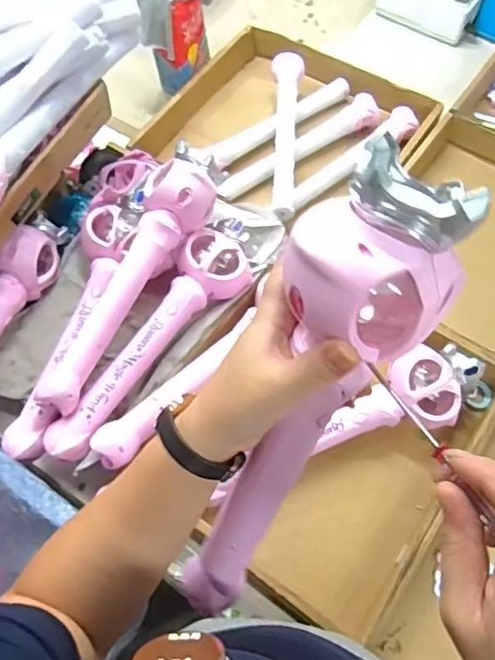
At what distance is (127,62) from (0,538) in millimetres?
733

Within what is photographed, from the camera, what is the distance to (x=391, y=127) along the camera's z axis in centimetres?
88.3

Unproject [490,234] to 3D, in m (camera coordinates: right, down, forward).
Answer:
(0.362, -0.142, 0.834)

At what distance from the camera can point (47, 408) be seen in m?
0.65

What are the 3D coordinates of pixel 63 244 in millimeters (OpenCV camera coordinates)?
(-248, -116, 780)

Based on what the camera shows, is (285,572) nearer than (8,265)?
Yes

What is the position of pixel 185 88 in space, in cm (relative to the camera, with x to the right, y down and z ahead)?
(-10.2, -39.9, 94.1)

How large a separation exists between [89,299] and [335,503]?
0.39 m

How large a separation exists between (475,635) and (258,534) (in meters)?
0.20

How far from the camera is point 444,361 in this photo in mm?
664

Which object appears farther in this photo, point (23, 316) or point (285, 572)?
point (23, 316)

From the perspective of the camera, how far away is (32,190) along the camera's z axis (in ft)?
2.24

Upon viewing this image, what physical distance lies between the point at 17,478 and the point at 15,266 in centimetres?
26.0

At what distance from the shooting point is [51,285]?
0.76 meters

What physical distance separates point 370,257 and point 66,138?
21.40 inches

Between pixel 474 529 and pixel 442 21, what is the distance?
1.02m

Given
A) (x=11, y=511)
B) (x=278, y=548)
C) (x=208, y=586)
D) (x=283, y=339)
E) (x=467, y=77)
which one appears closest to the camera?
(x=283, y=339)

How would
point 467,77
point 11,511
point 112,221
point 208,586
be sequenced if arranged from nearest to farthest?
point 208,586, point 11,511, point 112,221, point 467,77

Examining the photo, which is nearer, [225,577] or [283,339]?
[283,339]

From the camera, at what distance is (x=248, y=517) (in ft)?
1.32

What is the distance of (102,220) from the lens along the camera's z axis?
745 mm

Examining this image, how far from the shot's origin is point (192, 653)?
27.9 centimetres

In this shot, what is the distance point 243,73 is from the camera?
3.305 feet
